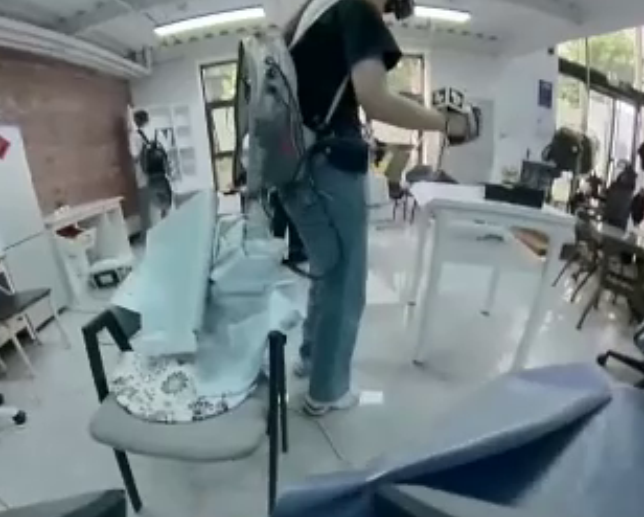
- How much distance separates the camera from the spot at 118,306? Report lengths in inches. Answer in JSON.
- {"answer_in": 29.4}
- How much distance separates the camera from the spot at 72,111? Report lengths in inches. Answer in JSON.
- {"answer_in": 118.6}
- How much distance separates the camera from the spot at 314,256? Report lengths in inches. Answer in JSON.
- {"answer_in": 40.4}
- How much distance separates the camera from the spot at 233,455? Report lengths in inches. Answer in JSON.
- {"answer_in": 20.7}
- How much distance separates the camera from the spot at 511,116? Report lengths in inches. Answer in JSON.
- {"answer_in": 195.2}
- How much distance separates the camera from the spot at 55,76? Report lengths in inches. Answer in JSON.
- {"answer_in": 106.1}
